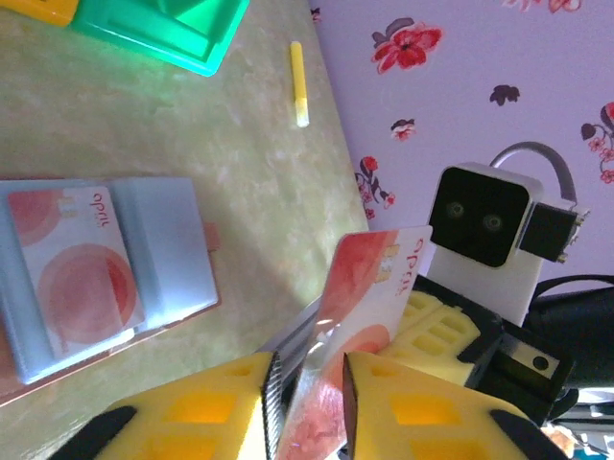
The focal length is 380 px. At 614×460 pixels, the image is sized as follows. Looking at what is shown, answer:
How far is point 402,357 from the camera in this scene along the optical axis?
0.412 ft

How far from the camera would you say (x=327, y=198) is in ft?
1.781

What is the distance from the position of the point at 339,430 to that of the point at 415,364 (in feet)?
0.107

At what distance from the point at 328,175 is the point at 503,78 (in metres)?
0.322

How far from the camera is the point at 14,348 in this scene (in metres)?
0.169

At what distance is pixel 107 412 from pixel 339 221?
508mm

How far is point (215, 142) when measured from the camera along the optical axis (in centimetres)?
34.4

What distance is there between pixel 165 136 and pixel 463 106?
0.513 meters

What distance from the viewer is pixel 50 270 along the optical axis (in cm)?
18.7

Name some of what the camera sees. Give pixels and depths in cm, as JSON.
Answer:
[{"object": "card holder", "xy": [173, 250], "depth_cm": 25.3}]

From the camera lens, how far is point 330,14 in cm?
68.1

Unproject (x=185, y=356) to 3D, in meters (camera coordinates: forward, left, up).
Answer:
(0.263, 0.085, -0.089)

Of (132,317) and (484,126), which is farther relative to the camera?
(484,126)

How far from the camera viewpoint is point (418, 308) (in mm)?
163

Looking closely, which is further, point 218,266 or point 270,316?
point 270,316

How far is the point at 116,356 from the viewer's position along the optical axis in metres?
0.219

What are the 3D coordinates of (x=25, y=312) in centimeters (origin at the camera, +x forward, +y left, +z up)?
(17.4, 13.1, -3.9)

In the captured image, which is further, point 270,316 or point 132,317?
point 270,316
